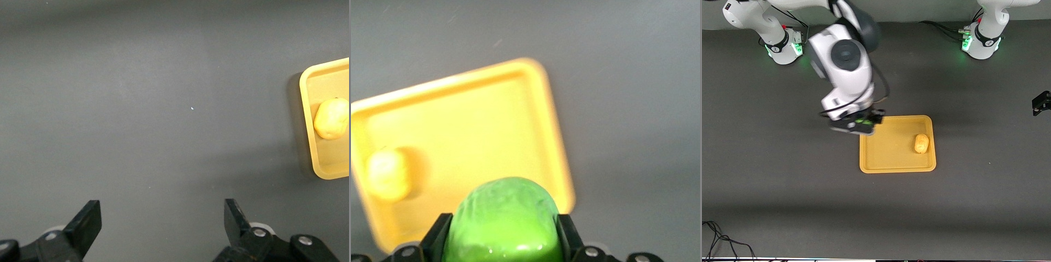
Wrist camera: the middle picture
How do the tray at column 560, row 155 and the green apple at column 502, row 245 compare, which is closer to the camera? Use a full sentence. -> Between the tray at column 560, row 155 and the green apple at column 502, row 245, the lens is nearest to the green apple.
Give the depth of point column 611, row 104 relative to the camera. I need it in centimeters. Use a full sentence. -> The z-distance from the camera to point column 611, row 104 is 43.8 cm.
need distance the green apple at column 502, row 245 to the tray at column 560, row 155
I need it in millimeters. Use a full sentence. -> A straight line from the green apple at column 502, row 245 to the tray at column 560, row 155 would be 314 mm long.
